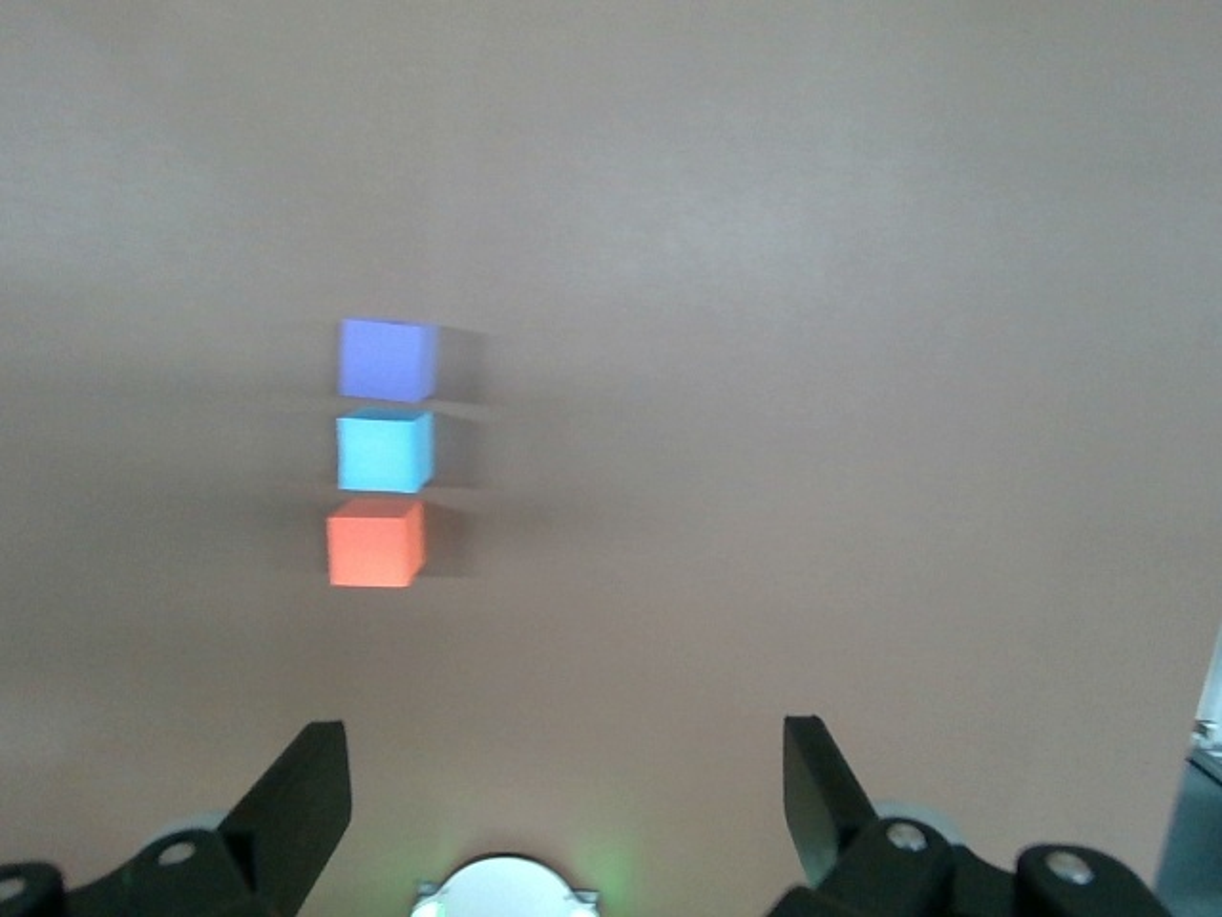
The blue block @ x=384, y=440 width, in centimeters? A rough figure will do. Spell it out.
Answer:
Eight centimetres
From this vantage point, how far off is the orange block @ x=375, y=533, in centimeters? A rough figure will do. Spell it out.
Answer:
Sixty-one centimetres
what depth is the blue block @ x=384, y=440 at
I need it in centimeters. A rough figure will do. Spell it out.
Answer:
Fifty-eight centimetres
